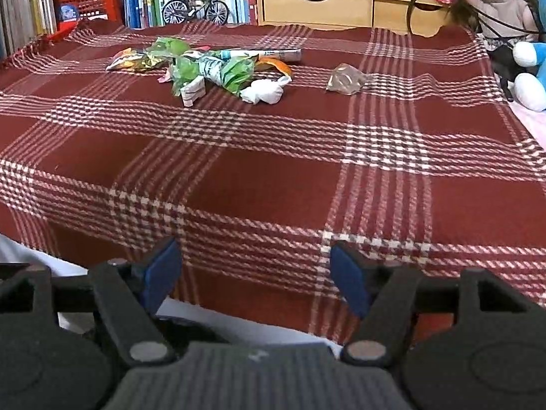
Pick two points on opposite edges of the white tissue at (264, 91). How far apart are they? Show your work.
Actual span ≈ 5.5 cm
Opposite edges: (240, 95), (282, 89)
Apparent span = √((282 − 240)² + (95 − 89)²) = 42 px
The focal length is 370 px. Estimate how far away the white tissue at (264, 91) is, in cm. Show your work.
Depth = focal length × actual span / apparent span = 370 × 5.5 / 42 = 48.5 cm
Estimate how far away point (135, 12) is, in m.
0.885
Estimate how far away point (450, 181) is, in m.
0.313
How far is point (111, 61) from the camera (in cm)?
61.4
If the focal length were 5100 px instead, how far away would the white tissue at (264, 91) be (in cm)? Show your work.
Depth = focal length × actual span / apparent span = 5100 × 5.5 / 42 = 667.9 cm
